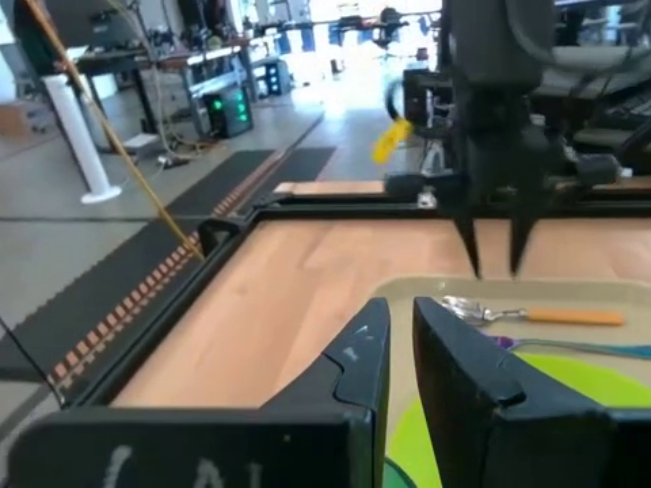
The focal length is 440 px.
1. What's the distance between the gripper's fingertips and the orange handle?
I'd put it at 44.6 cm.
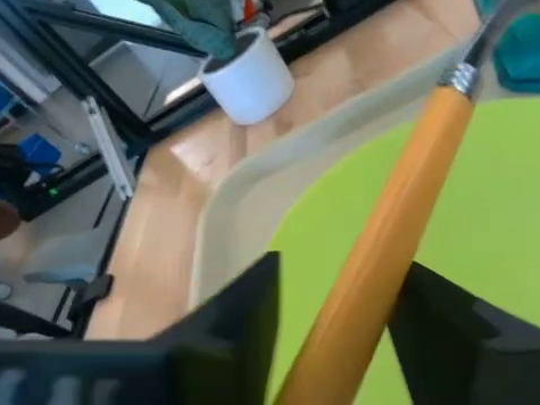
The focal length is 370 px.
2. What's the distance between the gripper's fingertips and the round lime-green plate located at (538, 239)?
I'd put it at 13.4 cm.
